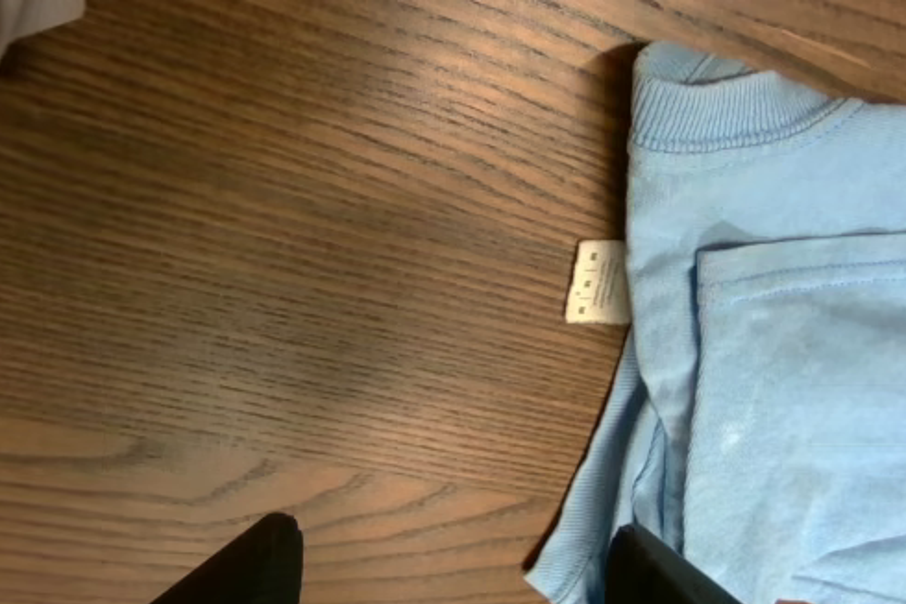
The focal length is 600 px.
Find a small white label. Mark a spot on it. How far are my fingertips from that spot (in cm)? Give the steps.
Where the fingertips would meet: pixel (453, 546), depth ≈ 9.5 cm
Small white label: pixel (598, 287), depth ≈ 18.4 cm
Ahead = object depth - fingertip depth = 18.4 - 9.5 = 8.9 cm
Right of the fingertips ≈ 4.3 cm
Down from the fingertips ≈ -4.8 cm
Straight-line distance = √(ahead² + right² + down²) = √(8.9² + 4.3² + (-4.8)²) = 11.0 cm
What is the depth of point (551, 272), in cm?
18.1
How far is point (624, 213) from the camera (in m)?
0.18
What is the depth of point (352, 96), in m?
0.15
